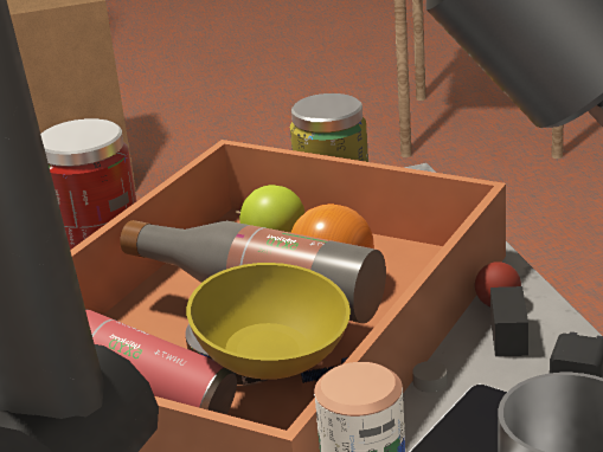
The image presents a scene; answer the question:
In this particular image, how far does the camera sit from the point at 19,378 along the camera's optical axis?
630mm

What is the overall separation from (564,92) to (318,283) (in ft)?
1.778

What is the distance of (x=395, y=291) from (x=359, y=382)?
0.350 m

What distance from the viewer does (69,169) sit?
3.597ft

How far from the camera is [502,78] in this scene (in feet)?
1.414

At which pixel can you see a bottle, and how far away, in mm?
(263, 246), 980 mm

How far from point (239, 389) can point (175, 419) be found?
0.140m

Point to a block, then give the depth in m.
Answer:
[508,321], 0.965 m

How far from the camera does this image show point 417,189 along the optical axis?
1126mm

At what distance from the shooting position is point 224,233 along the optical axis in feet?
3.281

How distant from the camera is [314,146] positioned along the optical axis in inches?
46.72

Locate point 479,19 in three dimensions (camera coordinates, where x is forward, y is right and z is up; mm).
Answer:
(416, 61, 71)

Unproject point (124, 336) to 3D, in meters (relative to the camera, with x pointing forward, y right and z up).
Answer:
(0.919, -0.132, -0.083)

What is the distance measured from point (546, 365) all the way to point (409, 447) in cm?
14.9

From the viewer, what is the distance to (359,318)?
37.62 inches

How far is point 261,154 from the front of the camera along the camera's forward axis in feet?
3.926
